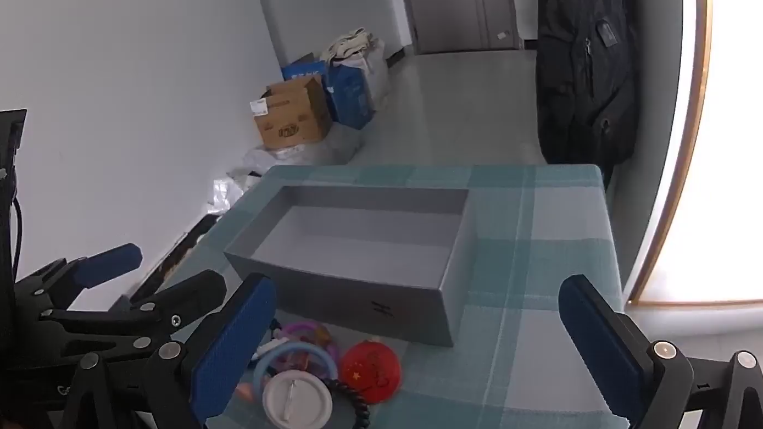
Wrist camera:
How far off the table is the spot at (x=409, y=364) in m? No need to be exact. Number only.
0.00
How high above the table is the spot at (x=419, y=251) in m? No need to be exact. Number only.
0.00
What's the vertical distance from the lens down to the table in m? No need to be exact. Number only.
0.21
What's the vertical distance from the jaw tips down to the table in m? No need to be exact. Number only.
0.11
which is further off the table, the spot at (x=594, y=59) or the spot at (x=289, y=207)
spot at (x=594, y=59)
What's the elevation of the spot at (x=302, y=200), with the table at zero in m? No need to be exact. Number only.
0.04
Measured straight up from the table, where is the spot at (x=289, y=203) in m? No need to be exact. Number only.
0.04
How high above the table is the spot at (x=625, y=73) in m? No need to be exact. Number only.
0.06
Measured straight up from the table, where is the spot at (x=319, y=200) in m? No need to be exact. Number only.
0.04
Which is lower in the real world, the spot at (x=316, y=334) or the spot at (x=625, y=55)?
spot at (x=316, y=334)
